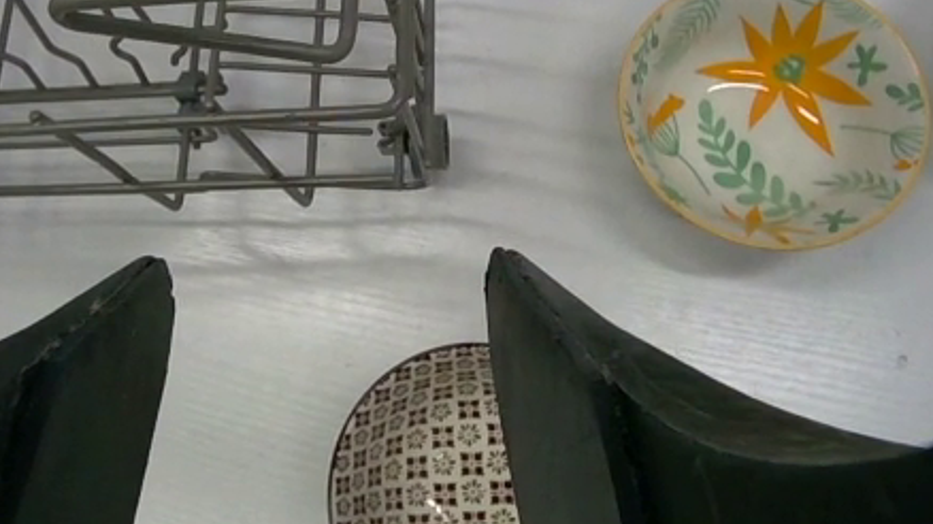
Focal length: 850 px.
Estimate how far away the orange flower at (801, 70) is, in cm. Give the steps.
Real size ≈ 4.9 cm
Edges: (752, 127), (828, 39)
Size in the image = √((828 − 752)² + (127 − 39)²) = 116 px
Distance = focal length × real size / size in the image = 850 × 4.9 / 116 = 35.9 cm
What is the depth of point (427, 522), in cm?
34.5
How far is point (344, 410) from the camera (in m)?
0.389
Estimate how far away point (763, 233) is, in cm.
33.9
